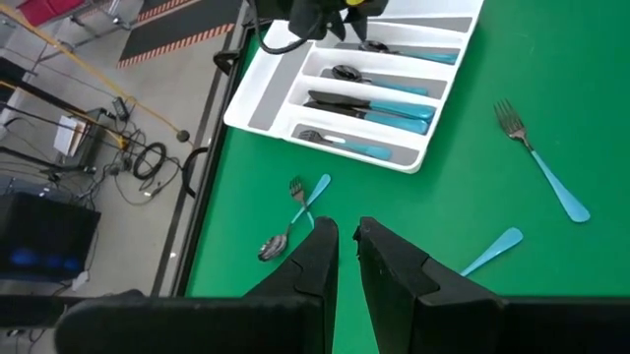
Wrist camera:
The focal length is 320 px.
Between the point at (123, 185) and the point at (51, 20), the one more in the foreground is the point at (123, 185).
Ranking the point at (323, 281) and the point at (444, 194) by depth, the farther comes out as the point at (444, 194).
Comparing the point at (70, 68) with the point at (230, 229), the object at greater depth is the point at (70, 68).
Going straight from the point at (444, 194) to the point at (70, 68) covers 4.34m.
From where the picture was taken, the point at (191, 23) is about 2.70m away.
